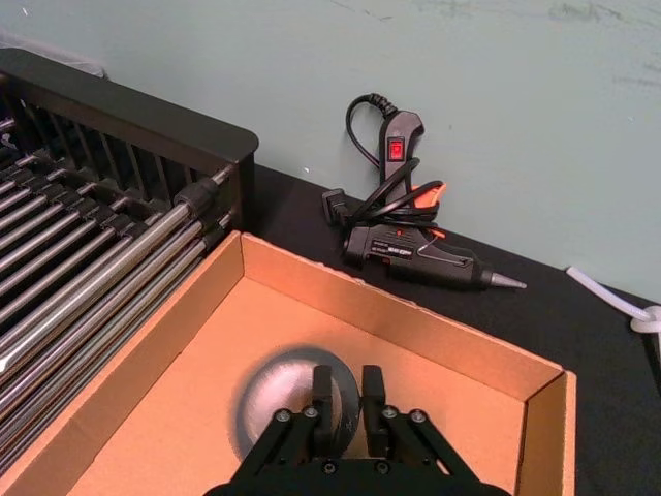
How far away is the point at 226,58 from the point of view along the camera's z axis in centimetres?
30.9

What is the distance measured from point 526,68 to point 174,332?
0.243m

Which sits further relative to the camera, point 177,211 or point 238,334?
point 238,334

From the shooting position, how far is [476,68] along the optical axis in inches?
9.39

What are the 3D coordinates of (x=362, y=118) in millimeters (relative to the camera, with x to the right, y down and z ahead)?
(21, -97, 291)

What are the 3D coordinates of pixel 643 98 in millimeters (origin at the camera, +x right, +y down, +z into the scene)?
(164, -82, 213)

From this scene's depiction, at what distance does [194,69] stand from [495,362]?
1.015 feet

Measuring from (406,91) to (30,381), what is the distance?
251 millimetres

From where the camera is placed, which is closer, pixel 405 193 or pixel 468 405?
pixel 468 405

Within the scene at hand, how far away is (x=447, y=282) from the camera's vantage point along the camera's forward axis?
0.906 ft

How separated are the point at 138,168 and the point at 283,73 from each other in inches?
4.82

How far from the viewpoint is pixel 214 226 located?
0.767ft

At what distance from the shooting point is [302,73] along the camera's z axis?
0.290 metres

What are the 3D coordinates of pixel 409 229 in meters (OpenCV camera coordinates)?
(0.050, -0.016, 0.270)

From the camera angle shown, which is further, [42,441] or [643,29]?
[643,29]

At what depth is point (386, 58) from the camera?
0.257m

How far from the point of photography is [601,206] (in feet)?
0.853

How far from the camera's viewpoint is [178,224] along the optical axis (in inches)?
7.96

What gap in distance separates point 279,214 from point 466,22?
0.596 ft

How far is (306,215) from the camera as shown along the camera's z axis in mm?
325

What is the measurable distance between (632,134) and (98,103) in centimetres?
31.4

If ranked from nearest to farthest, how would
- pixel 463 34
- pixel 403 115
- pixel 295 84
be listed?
pixel 463 34
pixel 403 115
pixel 295 84

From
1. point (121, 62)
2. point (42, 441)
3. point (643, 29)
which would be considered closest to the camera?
point (42, 441)
